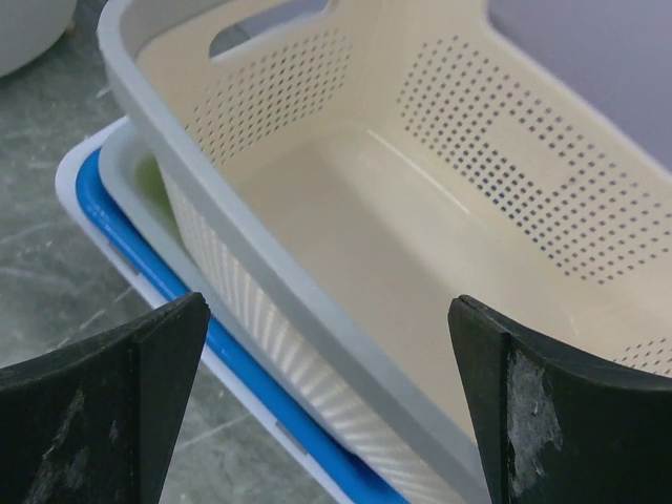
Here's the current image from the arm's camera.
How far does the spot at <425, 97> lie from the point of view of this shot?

Approx. 38.0 cm.

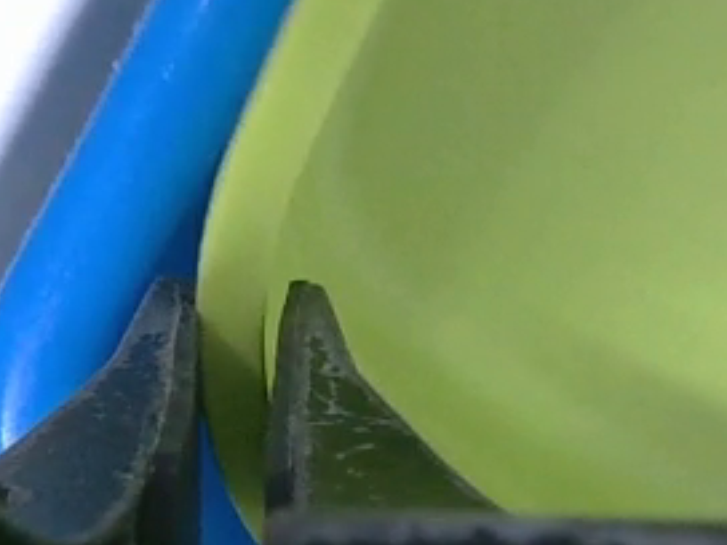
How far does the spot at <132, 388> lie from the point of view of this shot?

Approx. 11.7 cm.

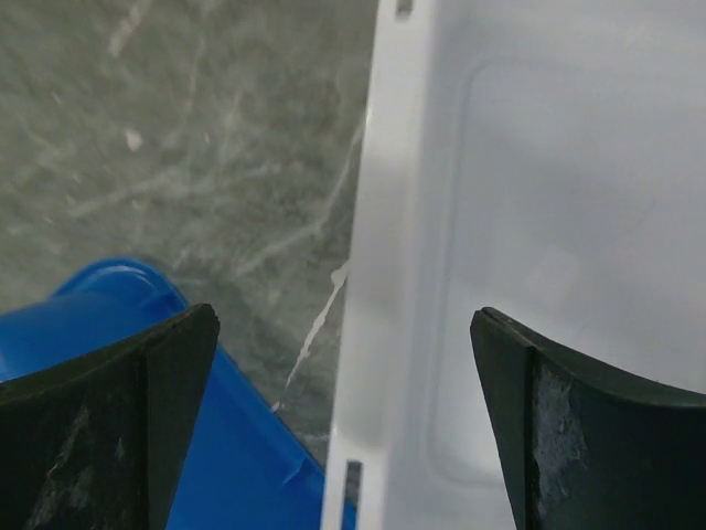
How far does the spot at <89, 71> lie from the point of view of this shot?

Approx. 31.0 cm.

